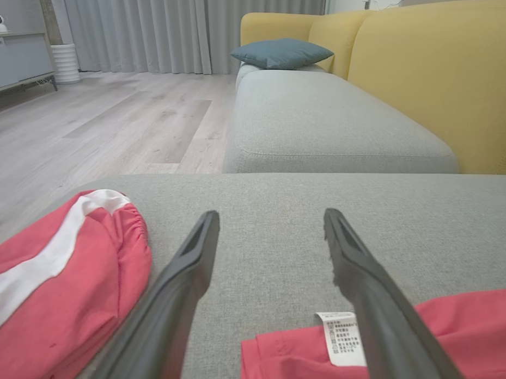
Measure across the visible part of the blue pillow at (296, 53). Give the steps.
True size: about 65.7 cm
Edge pixels: (230, 53), (333, 53)
Apparent size = 333 - 230 = 103 px
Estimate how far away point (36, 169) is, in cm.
114.7
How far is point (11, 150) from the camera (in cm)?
130.3
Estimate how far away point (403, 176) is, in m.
0.425
